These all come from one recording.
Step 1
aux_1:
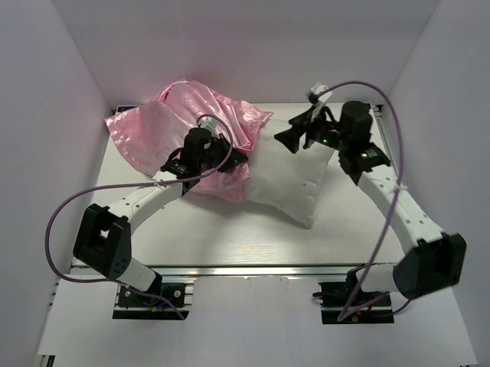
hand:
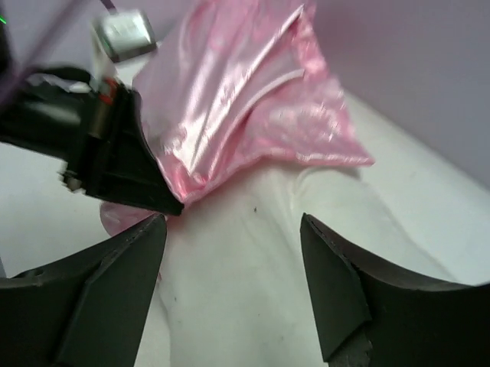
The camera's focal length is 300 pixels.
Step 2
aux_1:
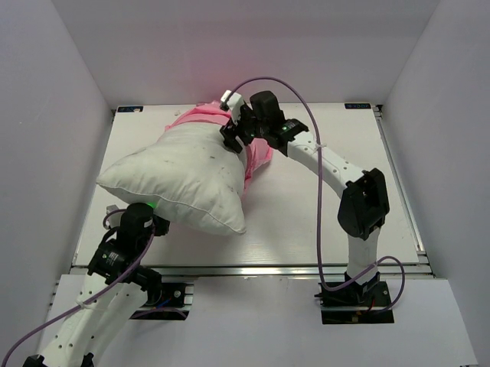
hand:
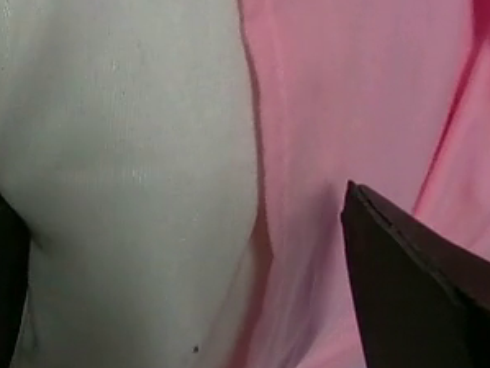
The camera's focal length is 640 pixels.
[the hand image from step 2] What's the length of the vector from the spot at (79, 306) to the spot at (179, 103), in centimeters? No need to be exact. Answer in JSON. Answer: {"result_cm": 4}
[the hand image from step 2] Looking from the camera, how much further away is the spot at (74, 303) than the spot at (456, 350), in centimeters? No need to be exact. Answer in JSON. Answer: {"result_cm": 4}
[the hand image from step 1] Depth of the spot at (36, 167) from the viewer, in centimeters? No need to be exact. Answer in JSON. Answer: {"result_cm": 58}
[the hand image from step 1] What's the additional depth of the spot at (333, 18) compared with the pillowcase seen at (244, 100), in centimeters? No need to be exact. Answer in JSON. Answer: {"result_cm": 22}
